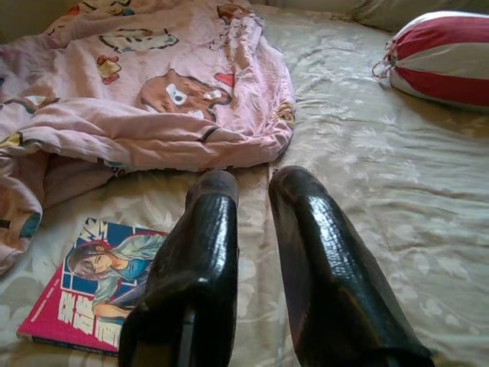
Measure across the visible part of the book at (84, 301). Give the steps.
Real span: about 14.6 cm
Edges: (65, 346), (119, 224)
Span in pixels = sqrt((119 - 65)^2 + (346 - 224)^2) = 133 px
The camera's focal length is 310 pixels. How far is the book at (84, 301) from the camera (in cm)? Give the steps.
Depth = focal length * real span / span in pixels = 310 * 14.6 / 133 = 34.0 cm
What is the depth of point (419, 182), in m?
0.555
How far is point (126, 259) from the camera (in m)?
0.371
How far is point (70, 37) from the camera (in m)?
0.806
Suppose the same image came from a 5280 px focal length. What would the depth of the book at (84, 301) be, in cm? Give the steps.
Depth = focal length * real span / span in pixels = 5280 * 14.6 / 133 = 579.6 cm
